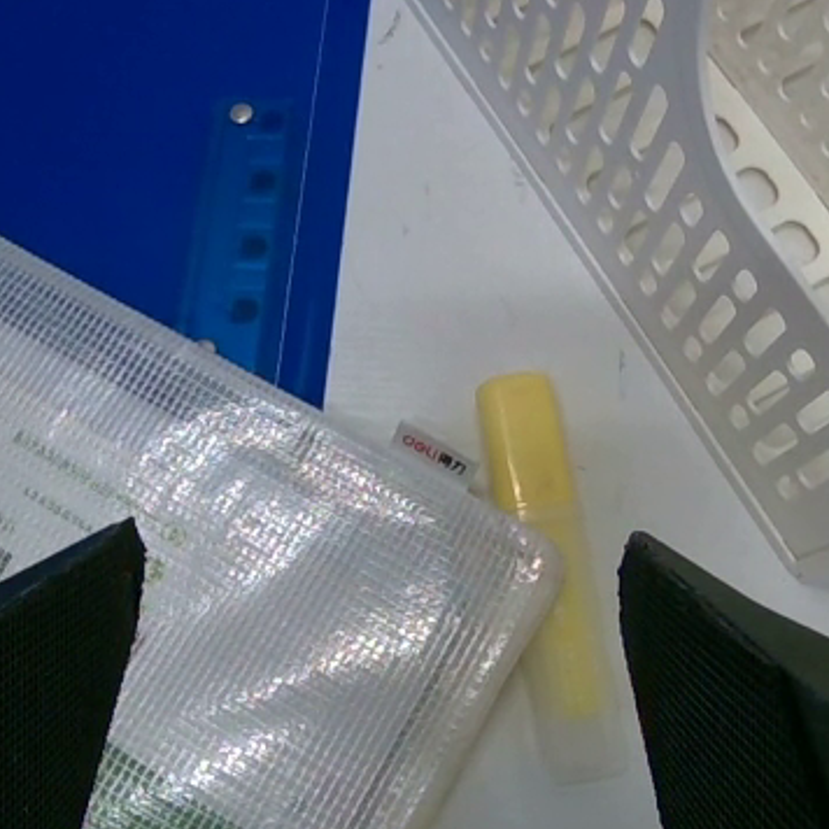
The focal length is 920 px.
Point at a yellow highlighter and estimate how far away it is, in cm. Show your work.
Position in the image: (571, 692)
Endpoints: (515, 376), (588, 780)
Apparent size = √((588 − 515)² + (780 − 376)²) = 411 px
Real size ≈ 11.7 cm
Depth = focal length × real size / apparent size = 920 × 11.7 / 411 = 26.2 cm
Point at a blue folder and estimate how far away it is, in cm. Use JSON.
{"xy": [101, 59], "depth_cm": 31.2}
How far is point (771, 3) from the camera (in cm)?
28.8
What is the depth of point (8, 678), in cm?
10.2
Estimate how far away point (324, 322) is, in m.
0.29
